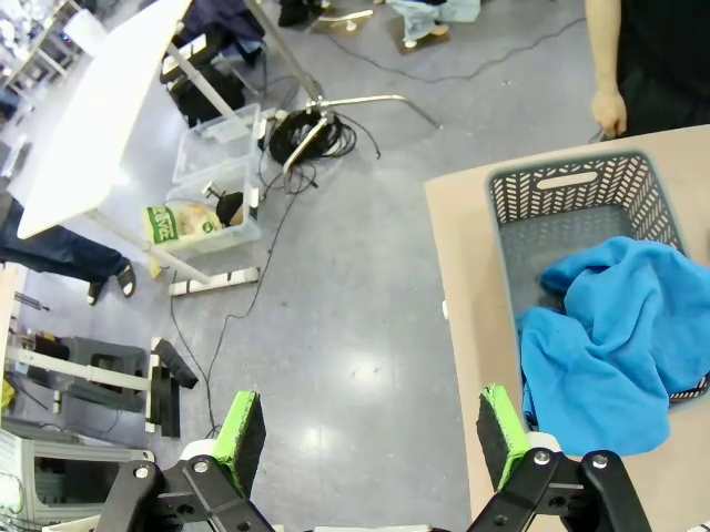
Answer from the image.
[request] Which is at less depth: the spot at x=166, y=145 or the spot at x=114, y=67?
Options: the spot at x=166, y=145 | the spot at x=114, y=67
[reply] the spot at x=114, y=67
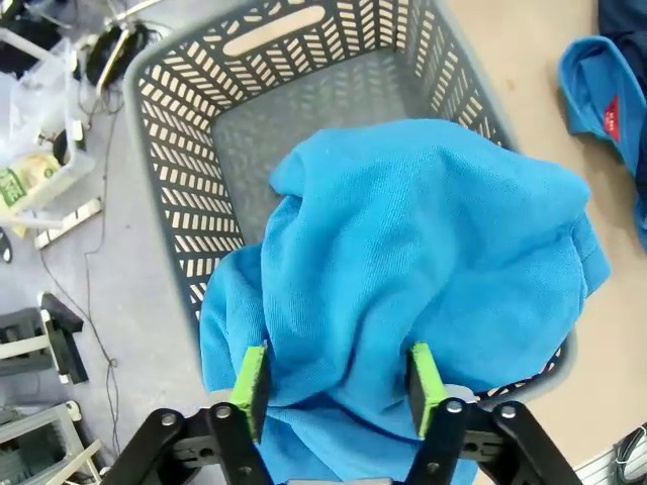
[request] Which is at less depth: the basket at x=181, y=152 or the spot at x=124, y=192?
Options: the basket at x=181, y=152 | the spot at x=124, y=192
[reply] the basket at x=181, y=152
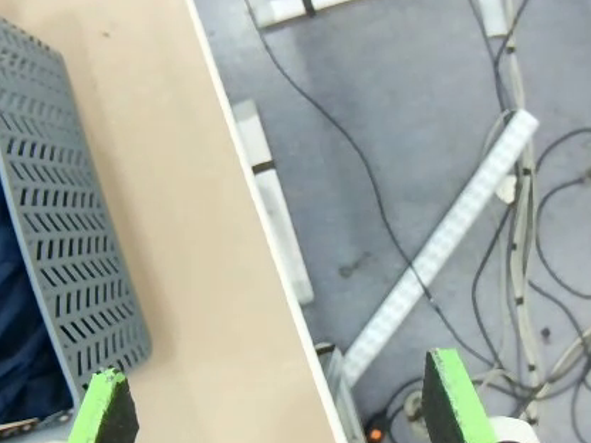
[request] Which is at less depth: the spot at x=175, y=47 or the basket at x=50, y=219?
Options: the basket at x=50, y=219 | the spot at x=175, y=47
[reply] the basket at x=50, y=219
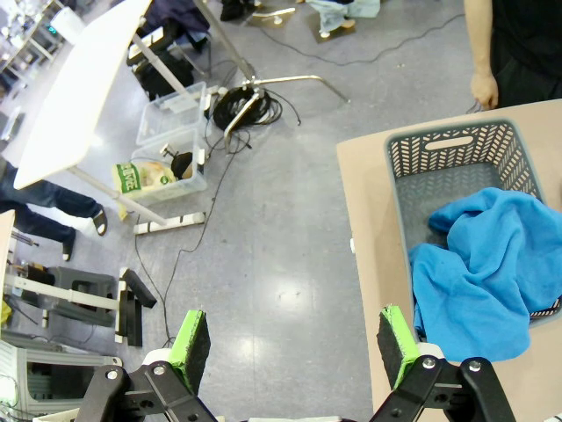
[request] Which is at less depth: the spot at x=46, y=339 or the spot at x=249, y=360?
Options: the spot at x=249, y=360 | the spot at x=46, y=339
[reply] the spot at x=249, y=360
